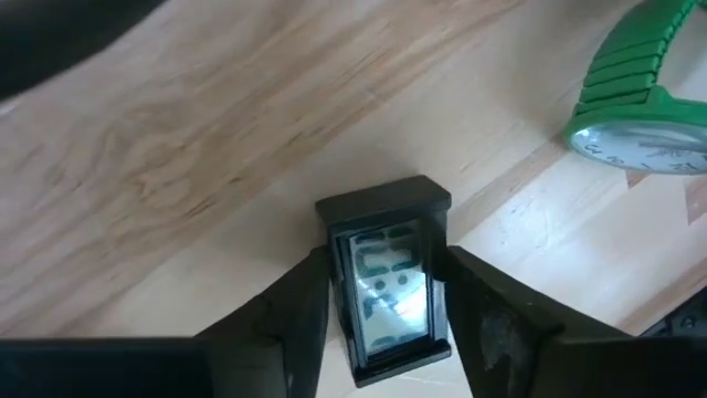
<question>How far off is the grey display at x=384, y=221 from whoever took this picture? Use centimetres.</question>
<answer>Approximately 8.3 cm</answer>
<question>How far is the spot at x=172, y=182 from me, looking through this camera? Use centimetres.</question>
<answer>Approximately 8.0 cm</answer>
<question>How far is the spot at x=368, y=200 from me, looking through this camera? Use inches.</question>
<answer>Approximately 3.4 in</answer>
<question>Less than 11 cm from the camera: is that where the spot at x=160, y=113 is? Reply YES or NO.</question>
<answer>YES</answer>
